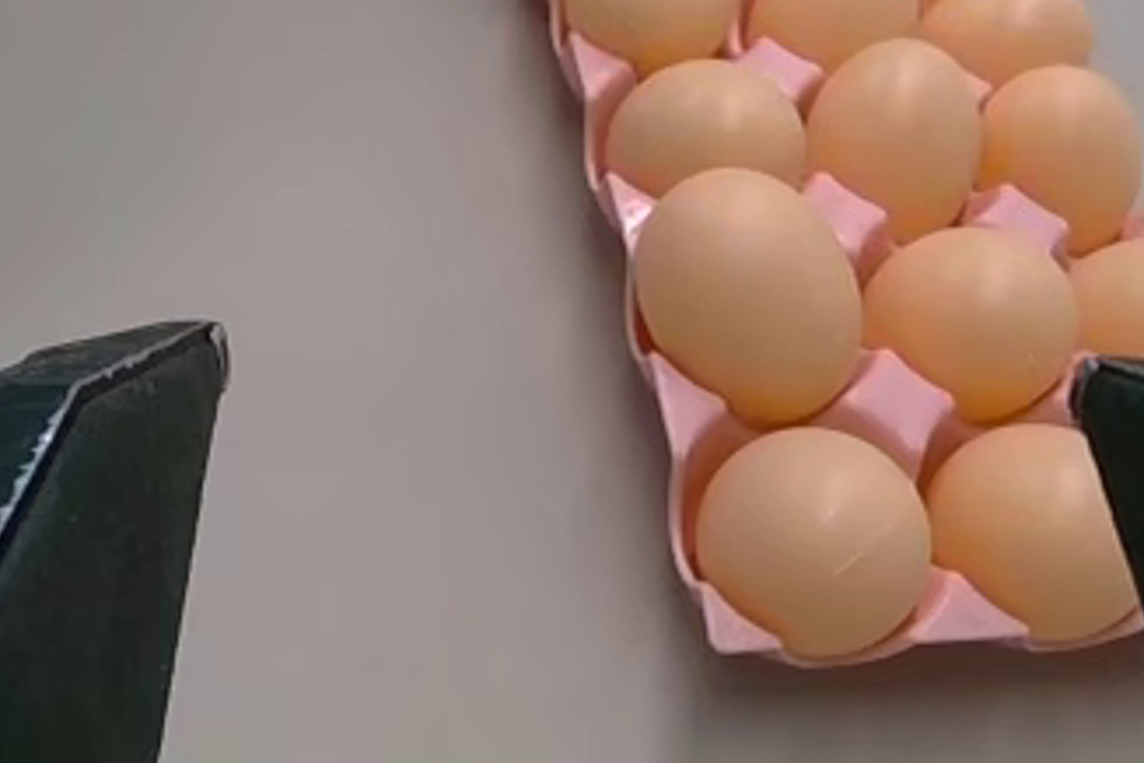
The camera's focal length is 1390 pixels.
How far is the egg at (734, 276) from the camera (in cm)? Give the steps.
True size ≈ 4.7 cm
Edges: (661, 203), (842, 384)
Apparent size = sqrt((842 - 661)^2 + (384 - 203)^2) = 256 px
Depth = focal length * true size / apparent size = 1390 * 4.7 / 256 = 25.5 cm
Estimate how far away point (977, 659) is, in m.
0.263
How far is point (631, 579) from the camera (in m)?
0.259
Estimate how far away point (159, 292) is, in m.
0.278
